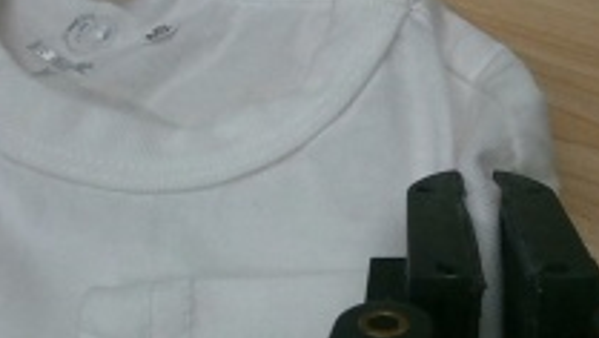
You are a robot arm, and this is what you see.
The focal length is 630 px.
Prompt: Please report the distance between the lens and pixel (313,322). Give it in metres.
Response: That's 0.092 metres.

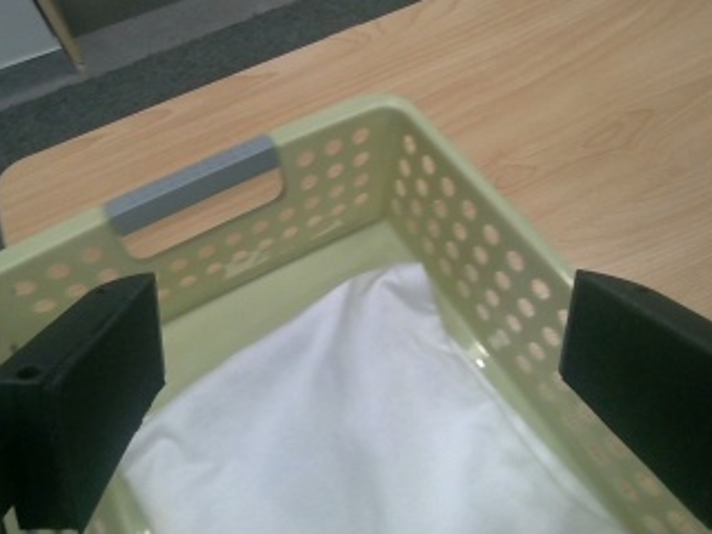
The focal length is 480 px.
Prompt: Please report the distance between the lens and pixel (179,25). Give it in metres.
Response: That's 1.346 metres.

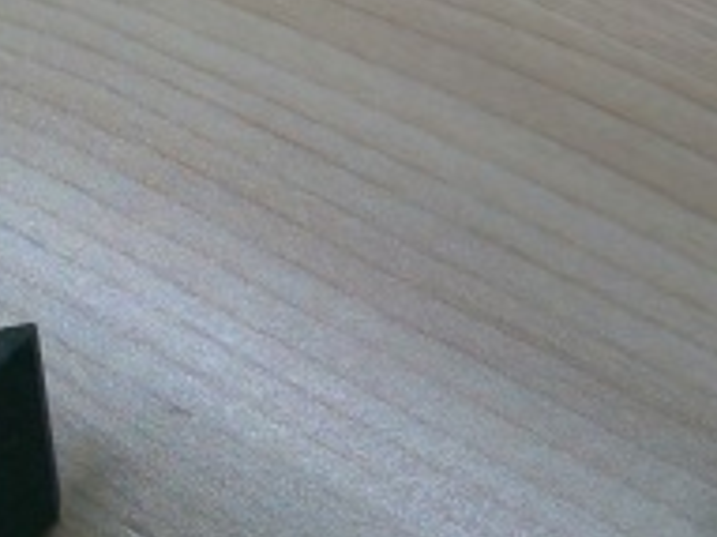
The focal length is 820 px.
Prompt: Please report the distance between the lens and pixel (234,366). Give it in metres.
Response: That's 0.104 metres.

